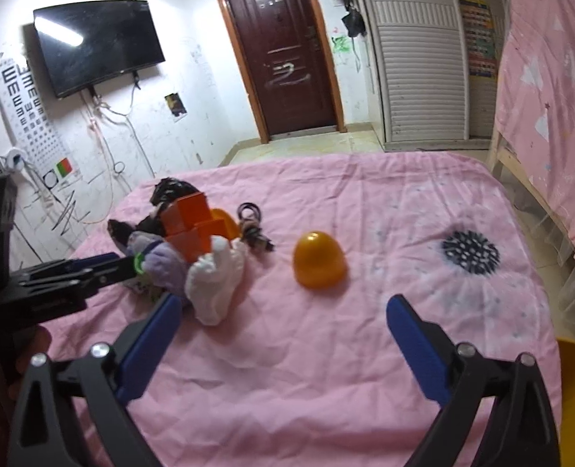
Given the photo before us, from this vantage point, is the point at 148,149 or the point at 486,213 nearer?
the point at 486,213

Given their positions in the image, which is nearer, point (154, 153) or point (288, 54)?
point (154, 153)

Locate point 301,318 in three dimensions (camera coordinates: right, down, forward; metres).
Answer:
(0.009, 0.056, 0.163)

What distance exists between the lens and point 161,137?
4.854 feet

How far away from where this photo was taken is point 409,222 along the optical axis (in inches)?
8.02

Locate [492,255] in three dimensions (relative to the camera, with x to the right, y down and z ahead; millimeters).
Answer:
(162, 18, 153)

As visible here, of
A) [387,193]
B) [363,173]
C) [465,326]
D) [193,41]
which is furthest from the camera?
[193,41]

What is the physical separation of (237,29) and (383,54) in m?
1.468

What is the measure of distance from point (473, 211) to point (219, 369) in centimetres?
24.6

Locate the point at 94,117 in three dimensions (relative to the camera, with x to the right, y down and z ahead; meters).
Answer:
(-0.986, -0.588, 0.923)

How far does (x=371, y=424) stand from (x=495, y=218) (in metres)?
0.201

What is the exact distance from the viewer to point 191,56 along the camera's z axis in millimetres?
1763

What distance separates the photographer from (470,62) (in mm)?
1244

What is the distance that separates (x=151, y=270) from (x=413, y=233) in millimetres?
207

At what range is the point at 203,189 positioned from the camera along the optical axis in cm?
34.3

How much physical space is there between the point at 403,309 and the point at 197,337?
0.141 metres

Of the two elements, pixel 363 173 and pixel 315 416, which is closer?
pixel 315 416

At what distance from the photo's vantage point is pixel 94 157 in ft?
3.130

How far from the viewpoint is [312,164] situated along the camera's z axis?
30.5 centimetres

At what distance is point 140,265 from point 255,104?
2550mm

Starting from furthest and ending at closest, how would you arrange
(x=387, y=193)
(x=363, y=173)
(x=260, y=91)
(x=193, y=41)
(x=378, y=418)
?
1. (x=260, y=91)
2. (x=193, y=41)
3. (x=363, y=173)
4. (x=387, y=193)
5. (x=378, y=418)

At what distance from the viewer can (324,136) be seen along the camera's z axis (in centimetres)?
240.5

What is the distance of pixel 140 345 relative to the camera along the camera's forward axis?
0.066 meters
